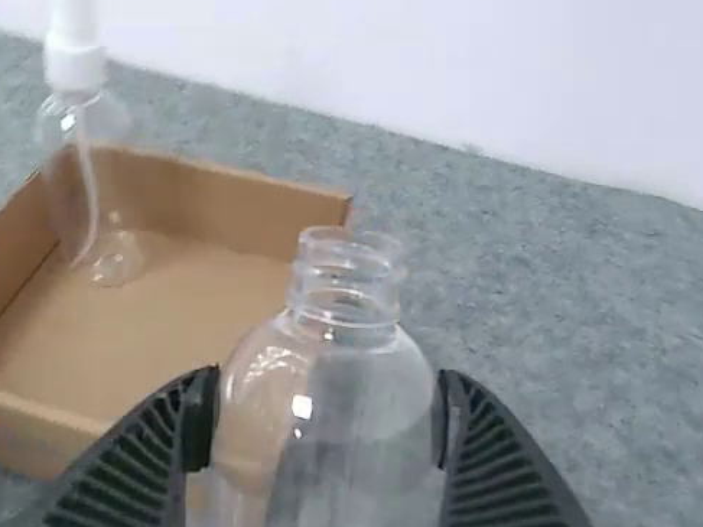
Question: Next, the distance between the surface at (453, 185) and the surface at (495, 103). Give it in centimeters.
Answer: roughly 6.1 cm

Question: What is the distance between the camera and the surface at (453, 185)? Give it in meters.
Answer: roughly 0.429 m

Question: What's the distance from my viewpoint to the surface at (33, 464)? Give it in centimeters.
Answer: roughly 24.6 cm

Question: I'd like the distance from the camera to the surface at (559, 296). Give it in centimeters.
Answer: roughly 36.7 cm

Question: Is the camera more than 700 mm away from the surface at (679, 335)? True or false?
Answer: false

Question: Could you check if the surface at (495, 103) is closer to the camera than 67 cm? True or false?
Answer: true

